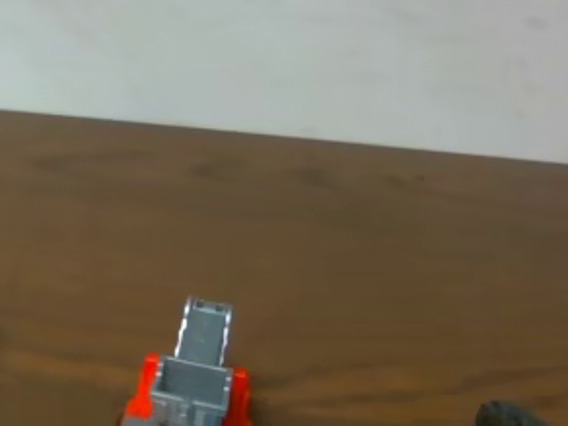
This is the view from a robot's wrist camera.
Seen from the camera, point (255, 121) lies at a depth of 0.599 metres.
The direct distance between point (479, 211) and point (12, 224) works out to 0.371 metres.
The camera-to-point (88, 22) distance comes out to 0.530 metres.
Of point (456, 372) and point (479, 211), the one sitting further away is point (479, 211).
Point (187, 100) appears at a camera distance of 0.579 metres.
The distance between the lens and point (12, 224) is 0.421 metres.
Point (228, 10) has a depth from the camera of 0.538 metres.
